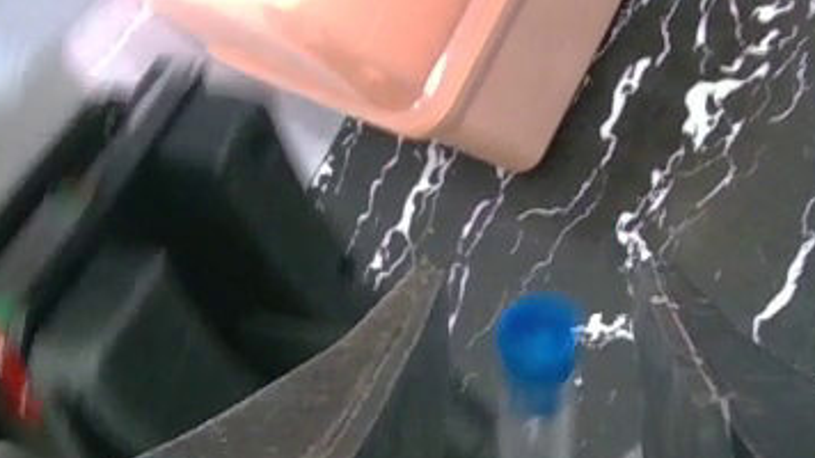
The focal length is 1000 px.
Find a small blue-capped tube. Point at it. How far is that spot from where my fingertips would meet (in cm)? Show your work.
Where the fingertips would meet: at (505, 272), depth: about 14.9 cm
Small blue-capped tube: at (525, 436), depth: about 18.0 cm
Ahead = object depth - fingertip depth = 18.0 - 14.9 = 3.1 cm
Right of the fingertips: about 0.2 cm
Down from the fingertips: about 3.3 cm
Total distance = sqrt(ahead^2 + right^2 + down^2) = sqrt(3.1^2 + 0.2^2 + 3.3^2) = 4.5 cm
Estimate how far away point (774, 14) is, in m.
0.537
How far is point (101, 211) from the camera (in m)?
0.151
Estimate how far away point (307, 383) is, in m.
0.098
